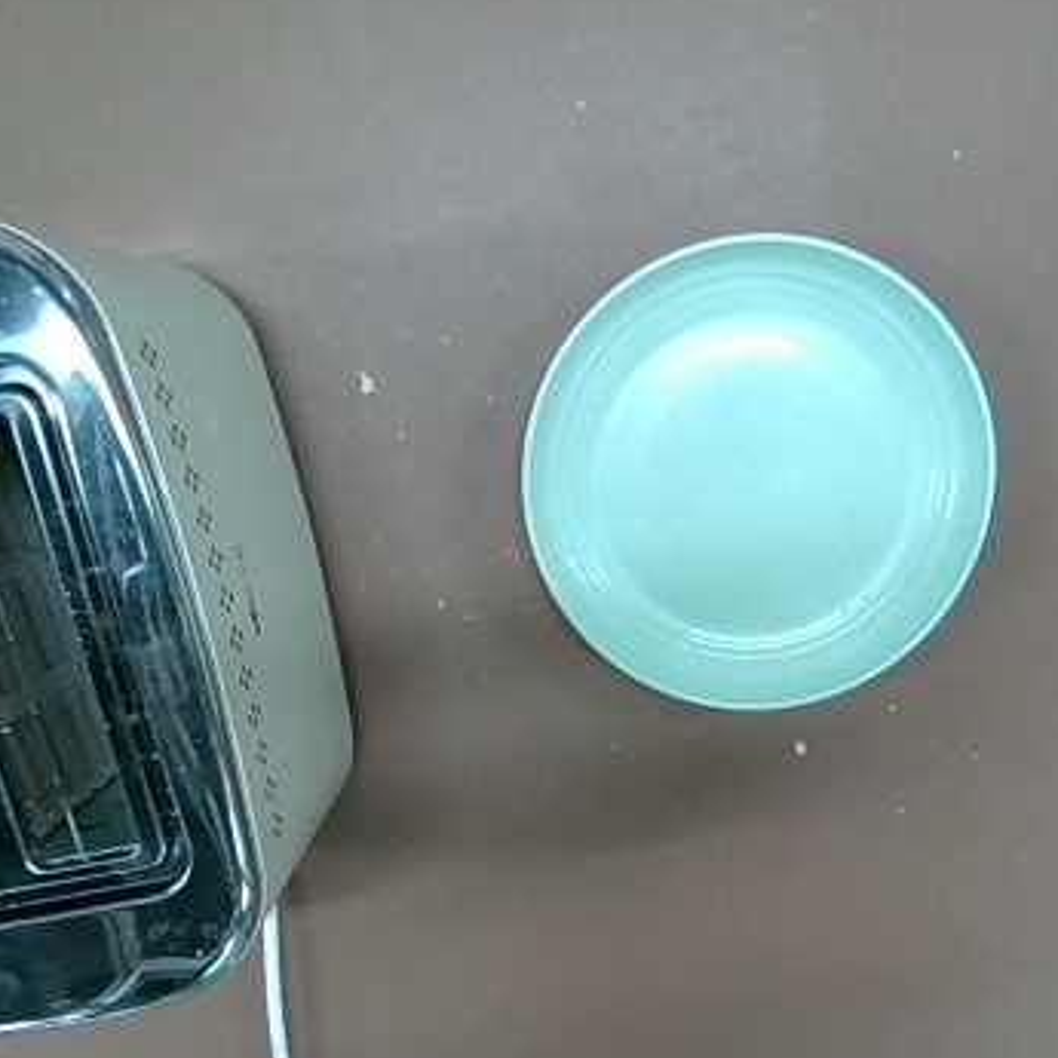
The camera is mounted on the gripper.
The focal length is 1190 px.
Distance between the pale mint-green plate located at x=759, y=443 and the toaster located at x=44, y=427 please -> 29.0 centimetres.
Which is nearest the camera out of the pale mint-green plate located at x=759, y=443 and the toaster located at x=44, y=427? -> The toaster.
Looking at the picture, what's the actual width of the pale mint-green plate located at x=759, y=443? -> 20.0 centimetres.
